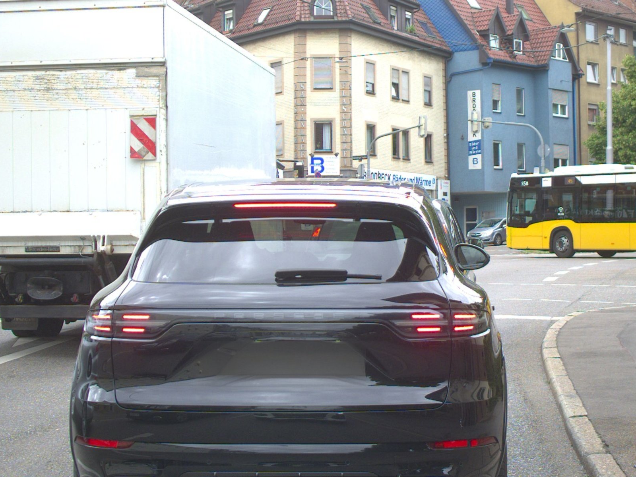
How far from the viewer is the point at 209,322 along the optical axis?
569 centimetres

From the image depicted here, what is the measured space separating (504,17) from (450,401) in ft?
245

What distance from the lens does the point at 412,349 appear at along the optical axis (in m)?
5.60

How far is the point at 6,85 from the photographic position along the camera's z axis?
1339 centimetres

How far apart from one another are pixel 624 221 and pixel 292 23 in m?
30.0

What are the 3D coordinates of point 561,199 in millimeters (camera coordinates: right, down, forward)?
(8345, -1315, 46570)

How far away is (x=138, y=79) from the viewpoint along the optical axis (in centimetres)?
1317

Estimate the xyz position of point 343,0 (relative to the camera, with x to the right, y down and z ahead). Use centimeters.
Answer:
(128, -1199, 6925)

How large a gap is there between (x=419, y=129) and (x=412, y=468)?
69.6 meters

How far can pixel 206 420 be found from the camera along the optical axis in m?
5.56

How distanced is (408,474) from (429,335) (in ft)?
1.90

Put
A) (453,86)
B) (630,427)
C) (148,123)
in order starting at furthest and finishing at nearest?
(453,86) > (148,123) > (630,427)

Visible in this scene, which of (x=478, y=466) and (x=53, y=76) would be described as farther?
(x=53, y=76)

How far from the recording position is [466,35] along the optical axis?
7868cm

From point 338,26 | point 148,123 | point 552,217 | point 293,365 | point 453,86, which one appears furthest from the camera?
point 453,86

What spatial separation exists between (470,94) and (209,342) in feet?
243

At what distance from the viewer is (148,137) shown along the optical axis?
13163 mm

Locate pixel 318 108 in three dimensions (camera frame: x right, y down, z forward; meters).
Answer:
(0.01, -6.54, 68.92)

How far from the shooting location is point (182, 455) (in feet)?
18.1

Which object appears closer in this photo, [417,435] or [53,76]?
[417,435]

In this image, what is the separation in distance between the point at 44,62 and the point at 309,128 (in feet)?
183

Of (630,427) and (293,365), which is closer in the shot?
(293,365)

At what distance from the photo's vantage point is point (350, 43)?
2720 inches
